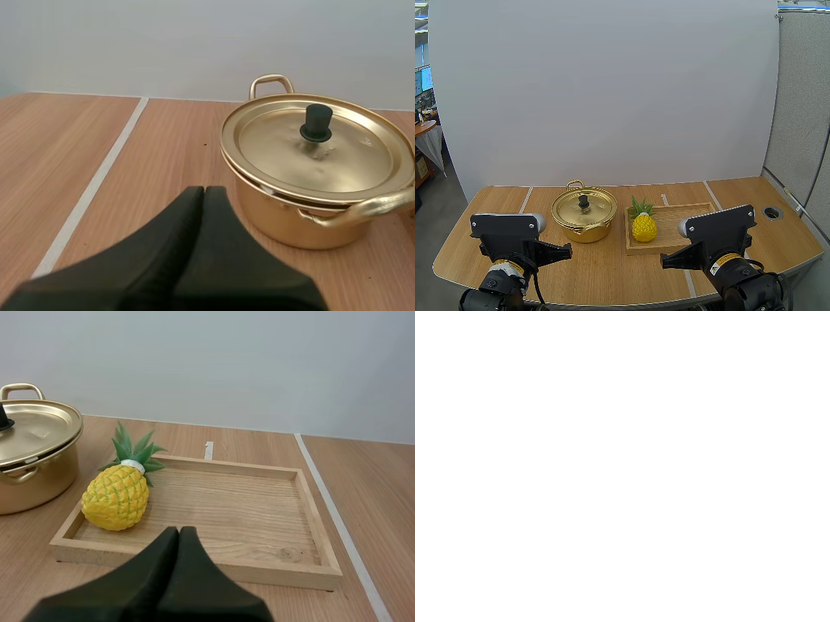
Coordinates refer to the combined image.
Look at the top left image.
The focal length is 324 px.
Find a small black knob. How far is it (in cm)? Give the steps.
Location: (317, 122)
Endpoints: (315, 142), (317, 104)
Apparent size = √((317 - 315)² + (142 - 104)²) = 38 px
True size ≈ 3.4 cm
Distance = focal length × true size / apparent size = 324 × 3.4 / 38 = 29.0 cm
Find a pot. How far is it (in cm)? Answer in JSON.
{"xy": [321, 170], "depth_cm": 24.9}
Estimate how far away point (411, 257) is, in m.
0.27
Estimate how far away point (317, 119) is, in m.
0.27
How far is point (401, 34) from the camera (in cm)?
43.8
